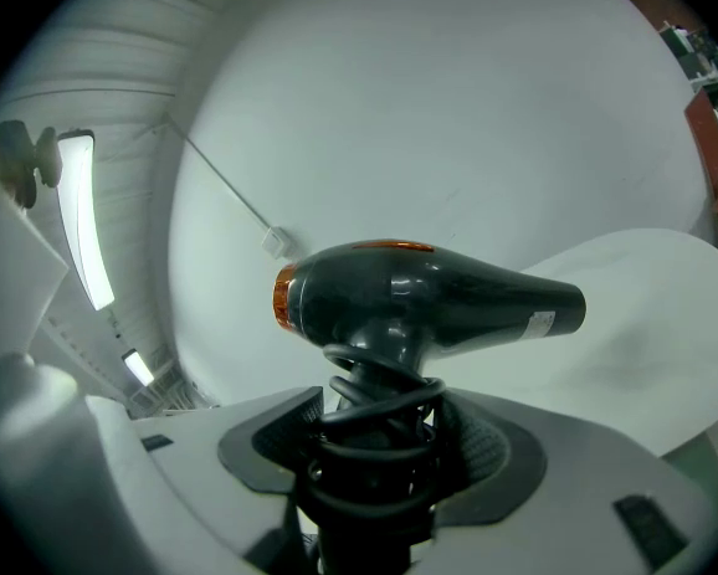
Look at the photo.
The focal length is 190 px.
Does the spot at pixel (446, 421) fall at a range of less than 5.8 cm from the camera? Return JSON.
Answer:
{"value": false}
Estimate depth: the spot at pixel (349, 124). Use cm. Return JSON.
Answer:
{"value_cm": 42.5}
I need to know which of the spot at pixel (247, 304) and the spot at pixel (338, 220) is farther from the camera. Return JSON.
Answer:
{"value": "spot at pixel (247, 304)"}
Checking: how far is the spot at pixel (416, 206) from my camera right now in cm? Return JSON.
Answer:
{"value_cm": 46.6}
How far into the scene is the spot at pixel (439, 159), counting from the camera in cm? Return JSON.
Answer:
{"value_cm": 39.7}
